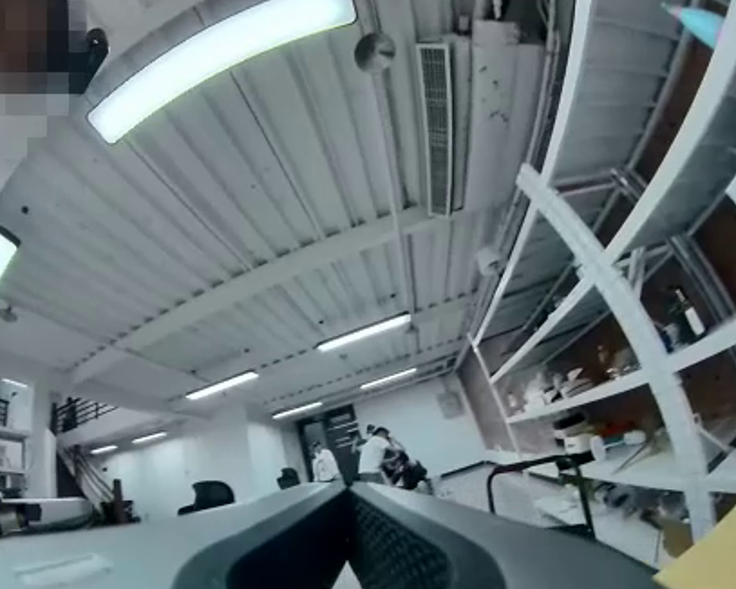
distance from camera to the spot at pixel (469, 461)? Roughly 498.9 cm
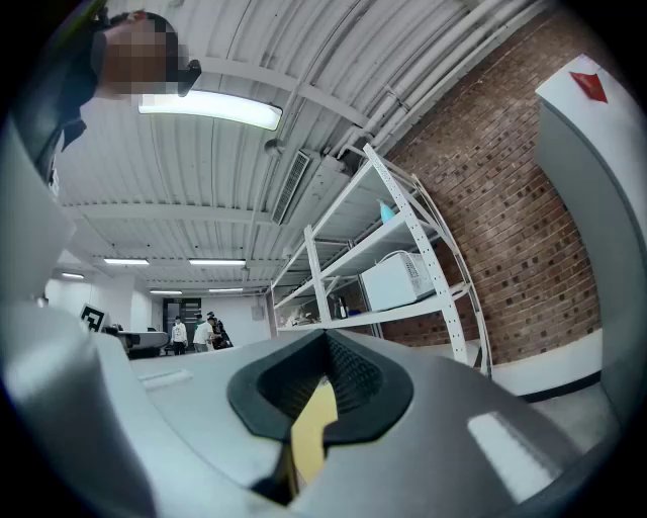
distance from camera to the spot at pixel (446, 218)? Roughly 101.0 cm
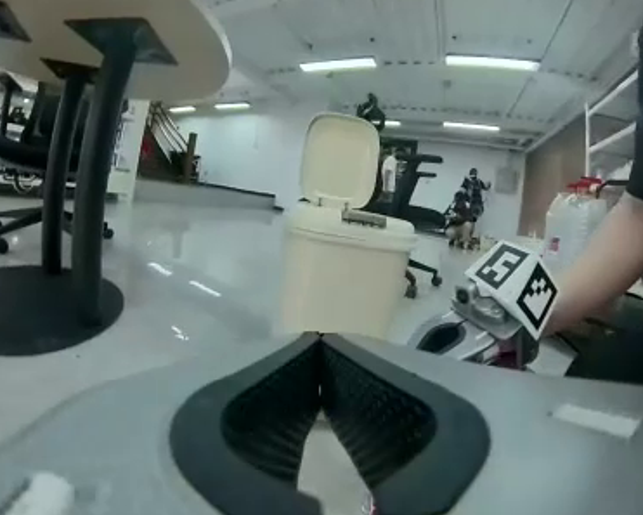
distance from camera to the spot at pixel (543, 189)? Roughly 431.3 cm
